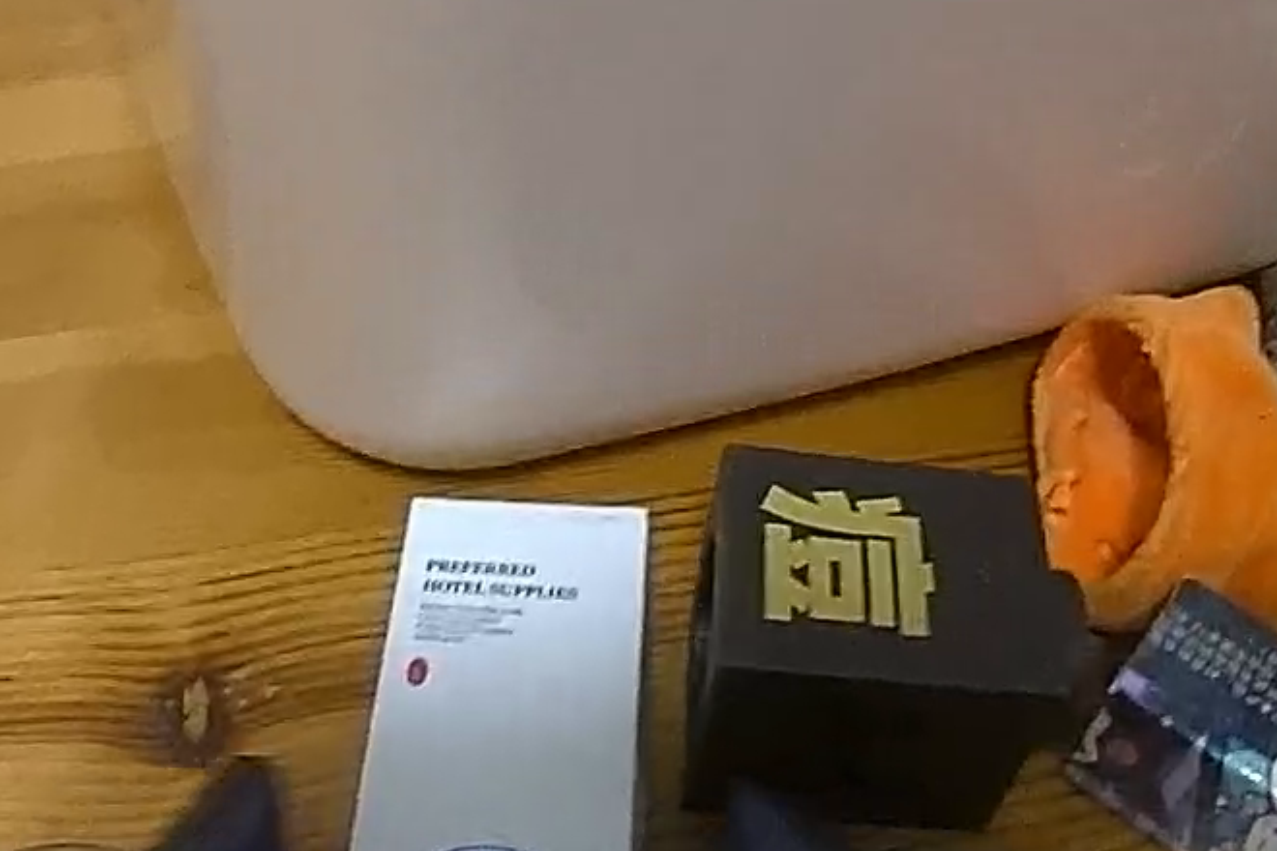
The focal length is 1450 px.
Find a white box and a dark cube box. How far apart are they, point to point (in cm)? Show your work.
White box: pixel (492, 844), depth ≈ 15.2 cm
Dark cube box: pixel (890, 643), depth ≈ 15.1 cm
Offset in the image plane ≈ 4.8 cm
Depth offset = 15.2 - 15.1 = 0.1 cm
Distance = √(offset in the image plane² + depth offset²) = √(4.8² + 0.1²) = 4.8 cm
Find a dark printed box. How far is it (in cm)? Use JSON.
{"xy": [1235, 747], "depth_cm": 15.1}
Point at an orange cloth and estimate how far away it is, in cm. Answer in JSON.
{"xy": [1181, 469], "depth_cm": 17.4}
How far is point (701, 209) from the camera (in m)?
0.166
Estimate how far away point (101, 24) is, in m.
0.291
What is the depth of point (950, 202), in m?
0.180
